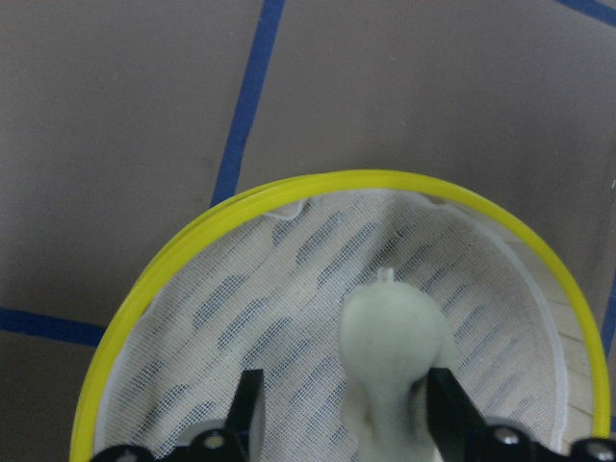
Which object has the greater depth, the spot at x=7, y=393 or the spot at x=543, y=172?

spot at x=543, y=172

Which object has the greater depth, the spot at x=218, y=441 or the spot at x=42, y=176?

spot at x=42, y=176

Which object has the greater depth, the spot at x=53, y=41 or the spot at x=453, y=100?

spot at x=453, y=100

